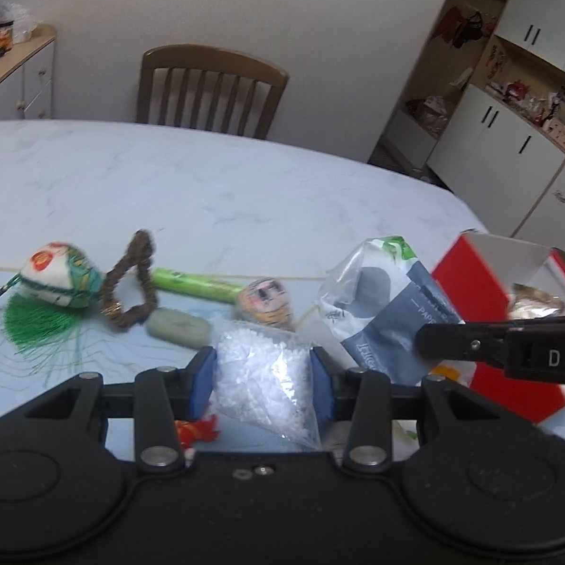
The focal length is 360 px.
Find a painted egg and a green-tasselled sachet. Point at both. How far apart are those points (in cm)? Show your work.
Painted egg: pixel (266, 302), depth ≈ 28.9 cm
Green-tasselled sachet: pixel (59, 280), depth ≈ 22.7 cm
Difference across the image ≈ 15.1 cm
Depth difference = 28.9 - 22.7 = 6.2 cm
Distance = sqrt(difference across the image^2 + depth difference^2) = sqrt(15.1^2 + 6.2^2) = 16.3 cm
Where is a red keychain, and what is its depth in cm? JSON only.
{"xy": [194, 430], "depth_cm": 21.8}
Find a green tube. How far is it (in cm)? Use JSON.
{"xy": [197, 283], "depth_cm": 30.2}
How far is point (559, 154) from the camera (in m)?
1.465
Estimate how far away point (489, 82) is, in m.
2.016
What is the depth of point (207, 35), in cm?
92.1
